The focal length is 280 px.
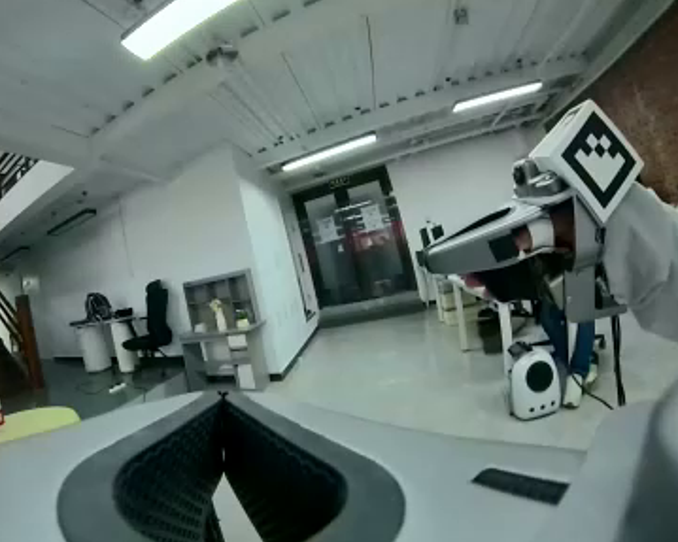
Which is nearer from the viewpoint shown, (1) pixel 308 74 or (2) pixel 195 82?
(2) pixel 195 82

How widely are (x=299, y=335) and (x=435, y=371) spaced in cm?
191.0

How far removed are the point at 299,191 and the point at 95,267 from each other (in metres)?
4.07

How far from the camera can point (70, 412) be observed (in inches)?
34.81

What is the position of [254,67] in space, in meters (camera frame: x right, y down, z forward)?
(-0.571, -1.681, 1.943)

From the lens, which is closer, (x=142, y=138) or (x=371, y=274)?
(x=142, y=138)

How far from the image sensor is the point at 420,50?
2.46 metres

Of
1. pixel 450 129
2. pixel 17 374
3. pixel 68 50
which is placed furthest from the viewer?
pixel 450 129

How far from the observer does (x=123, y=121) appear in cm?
170.0

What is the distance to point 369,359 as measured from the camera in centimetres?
334.5

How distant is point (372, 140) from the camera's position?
327.7 centimetres

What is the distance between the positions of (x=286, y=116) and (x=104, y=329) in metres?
3.87

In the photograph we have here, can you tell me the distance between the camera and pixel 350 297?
5655mm

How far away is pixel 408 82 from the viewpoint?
3.02 meters

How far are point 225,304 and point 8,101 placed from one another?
2803mm

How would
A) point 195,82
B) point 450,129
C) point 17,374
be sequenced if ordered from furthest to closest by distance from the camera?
point 450,129, point 17,374, point 195,82

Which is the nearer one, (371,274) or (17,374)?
(17,374)

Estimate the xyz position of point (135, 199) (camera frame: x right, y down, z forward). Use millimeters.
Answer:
(-2733, -1008, 3122)

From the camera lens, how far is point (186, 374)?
9.169 feet

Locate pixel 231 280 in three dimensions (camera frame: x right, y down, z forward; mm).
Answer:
(-1168, 116, 2992)

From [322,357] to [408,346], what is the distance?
1.06 m

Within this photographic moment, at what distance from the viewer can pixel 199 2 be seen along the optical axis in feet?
2.76

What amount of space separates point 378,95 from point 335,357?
3.16 meters
